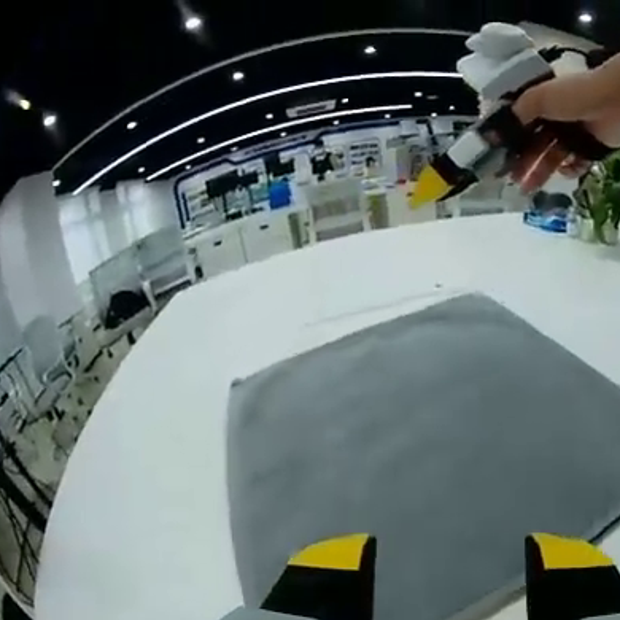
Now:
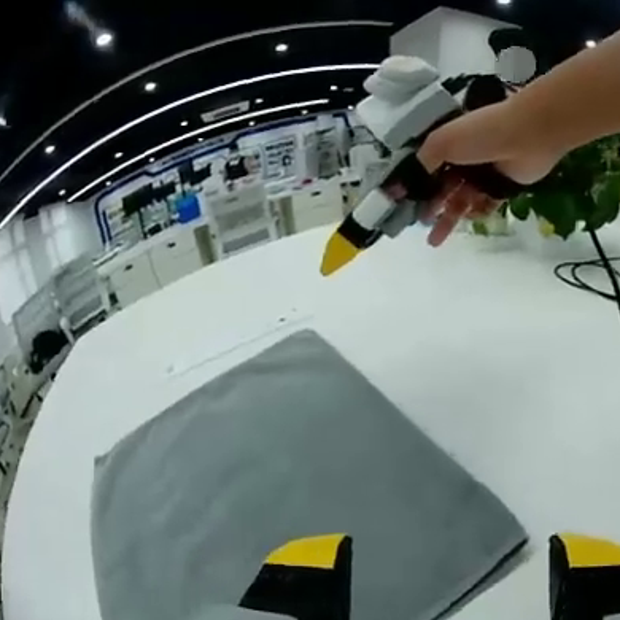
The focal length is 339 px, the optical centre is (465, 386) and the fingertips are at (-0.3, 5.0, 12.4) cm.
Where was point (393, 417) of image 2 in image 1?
[569, 359]
